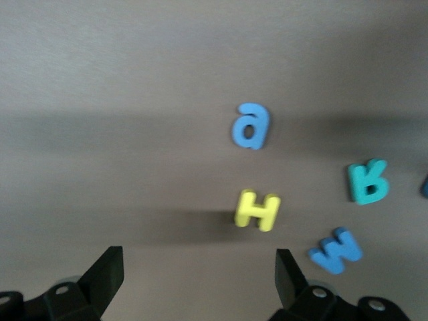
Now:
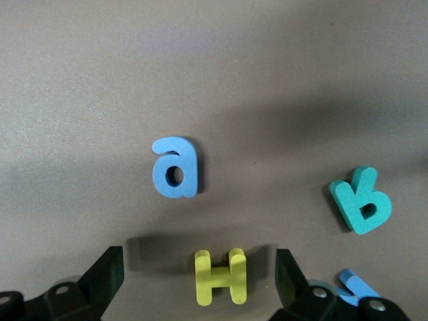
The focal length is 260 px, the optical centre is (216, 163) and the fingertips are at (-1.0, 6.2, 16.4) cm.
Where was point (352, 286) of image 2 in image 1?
[343, 238]
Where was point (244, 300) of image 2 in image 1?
[269, 229]
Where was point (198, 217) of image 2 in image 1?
[255, 165]
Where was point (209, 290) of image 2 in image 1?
[246, 217]
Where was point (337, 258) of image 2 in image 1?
[338, 218]
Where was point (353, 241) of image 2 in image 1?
[353, 209]
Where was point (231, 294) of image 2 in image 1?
[261, 223]
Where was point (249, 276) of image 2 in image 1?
[278, 215]
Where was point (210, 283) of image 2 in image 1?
[249, 213]
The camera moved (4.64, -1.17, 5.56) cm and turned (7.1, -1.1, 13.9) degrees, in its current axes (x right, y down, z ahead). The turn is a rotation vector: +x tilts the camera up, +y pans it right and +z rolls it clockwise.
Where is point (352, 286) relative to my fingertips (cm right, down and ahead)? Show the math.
In image 1: (343, 238)
Lens distortion: small
With the camera's turn undone = (343, 238) rotated by (-7.1, 1.1, -13.9) degrees = (373, 239)
Parallax in y = 239 - 286 = -47 px
Pixels from centre = 239 - 163 = 76 px
Depth = (focal length * move down - pixels from centre * move ahead) / parallax = (260 * (-1.17) - 76 * 5.56) / (-47) = (-304.2 - 422.56) / (-47) = -726.76 / (-47) = 15.5 cm
Right of the camera = (x - centre x) * depth / focal length = (352 - 216) * 15.5 / 260 = 8.1 cm
Down from the camera = (y - centre y) * depth / focal length = (286 - 163) * 15.5 / 260 = 7.3 cm
Offset = (right, down, depth) - fingertips = (8.1, 7.3, 15.5) - (-1.0, 6.2, 16.4) = (9.1, 1.1, -0.9) cm
Between the fingers? no
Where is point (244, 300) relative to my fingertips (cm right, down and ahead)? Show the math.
In image 1: (269, 229)
Lens distortion: small
With the camera's turn undone = (269, 229) rotated by (-7.1, 1.1, -13.9) degrees = (295, 248)
Parallax in y = 248 - 300 = -52 px
Pixels from centre = 248 - 163 = 85 px
Depth = (focal length * move down - pixels from centre * move ahead) / parallax = (260 * (-1.17) - 85 * 5.56) / (-52) = (-304.2 - 472.6) / (-52) = -776.8 / (-52) = 14.9 cm
Right of the camera = (x - centre x) * depth / focal length = (244 - 216) * 14.9 / 260 = 1.6 cm
Down from the camera = (y - centre y) * depth / focal length = (300 - 163) * 14.9 / 260 = 7.9 cm
Offset = (right, down, depth) - fingertips = (1.6, 7.9, 14.9) - (-1.0, 6.2, 16.4) = (2.6, 1.7, -1.5) cm
Between the fingers? maybe
